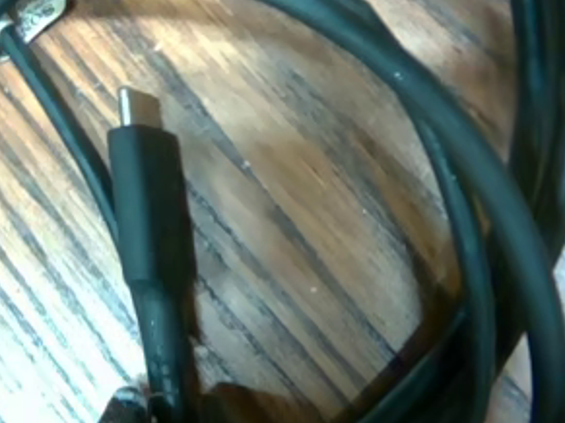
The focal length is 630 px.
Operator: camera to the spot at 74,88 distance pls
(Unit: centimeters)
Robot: 10.1 cm
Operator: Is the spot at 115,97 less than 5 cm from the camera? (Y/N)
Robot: N
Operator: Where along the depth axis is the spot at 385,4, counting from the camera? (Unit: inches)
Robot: 3.9 in
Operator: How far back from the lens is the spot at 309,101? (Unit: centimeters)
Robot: 9.9 cm
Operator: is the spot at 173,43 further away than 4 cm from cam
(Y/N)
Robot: Y
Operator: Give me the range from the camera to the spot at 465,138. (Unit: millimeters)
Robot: 72 mm
